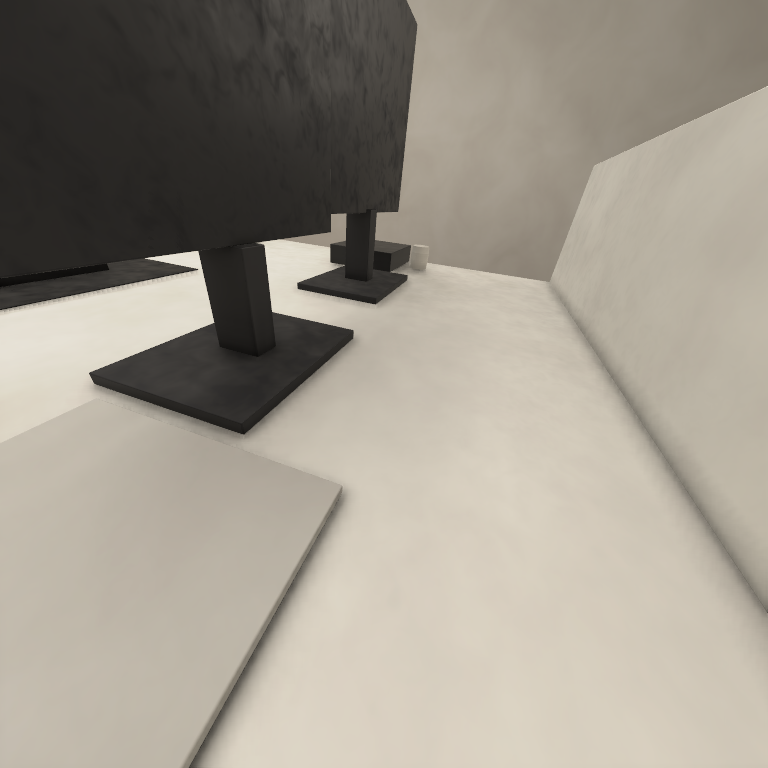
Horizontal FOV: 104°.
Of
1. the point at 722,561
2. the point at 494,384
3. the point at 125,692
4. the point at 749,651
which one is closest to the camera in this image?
the point at 125,692

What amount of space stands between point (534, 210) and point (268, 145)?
205.0 cm

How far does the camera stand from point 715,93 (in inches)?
58.15

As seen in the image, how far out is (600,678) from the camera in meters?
0.21

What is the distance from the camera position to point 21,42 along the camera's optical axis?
20.3 cm

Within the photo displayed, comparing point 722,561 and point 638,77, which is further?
point 638,77

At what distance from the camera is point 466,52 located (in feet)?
5.53

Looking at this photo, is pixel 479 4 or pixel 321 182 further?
pixel 479 4

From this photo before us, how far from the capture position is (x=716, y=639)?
232 millimetres

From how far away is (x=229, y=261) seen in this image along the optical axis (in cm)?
42.4

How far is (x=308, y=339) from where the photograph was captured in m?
0.57

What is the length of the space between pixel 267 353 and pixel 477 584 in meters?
0.44

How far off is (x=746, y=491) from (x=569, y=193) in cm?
216.0

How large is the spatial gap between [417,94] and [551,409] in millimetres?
2287

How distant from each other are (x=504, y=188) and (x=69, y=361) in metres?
2.30

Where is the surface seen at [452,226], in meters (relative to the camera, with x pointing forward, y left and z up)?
(2.124, -0.492, 1.131)

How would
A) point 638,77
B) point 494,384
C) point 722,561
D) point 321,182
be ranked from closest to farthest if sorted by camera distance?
point 722,561, point 494,384, point 321,182, point 638,77

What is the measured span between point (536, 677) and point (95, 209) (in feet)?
1.67

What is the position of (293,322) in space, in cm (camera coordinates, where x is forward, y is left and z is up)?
(64.0, 19.6, 13.3)

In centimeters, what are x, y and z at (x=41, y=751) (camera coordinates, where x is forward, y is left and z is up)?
(15.0, 17.4, -18.7)

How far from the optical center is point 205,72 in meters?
0.32

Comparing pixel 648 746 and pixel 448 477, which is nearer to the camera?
pixel 648 746

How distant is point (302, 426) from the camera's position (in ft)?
1.29
